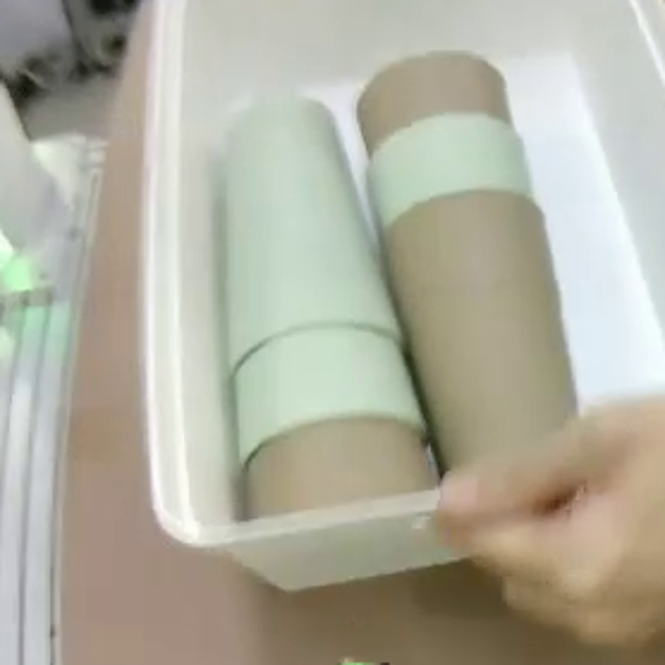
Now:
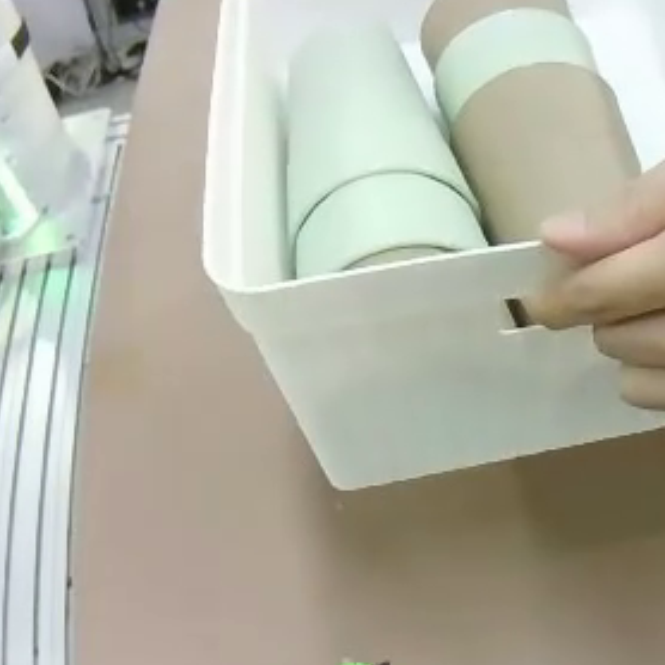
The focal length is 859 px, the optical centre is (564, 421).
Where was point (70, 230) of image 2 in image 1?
[45, 269]
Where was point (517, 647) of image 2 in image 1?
out of view
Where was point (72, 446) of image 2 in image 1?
[52, 493]
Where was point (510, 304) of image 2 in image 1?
moved
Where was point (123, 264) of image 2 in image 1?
[99, 323]
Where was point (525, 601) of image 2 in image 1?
out of view
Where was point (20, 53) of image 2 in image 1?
out of view
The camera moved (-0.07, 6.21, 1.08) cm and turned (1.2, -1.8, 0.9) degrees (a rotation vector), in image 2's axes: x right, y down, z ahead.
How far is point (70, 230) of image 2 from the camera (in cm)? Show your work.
In image 1: (45, 269)
Lens distortion: too large to triangulate
Depth ≈ 78.3 cm
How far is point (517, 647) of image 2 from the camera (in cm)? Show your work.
In image 1: out of view, so can't triangulate
Depth ≈ 45.5 cm
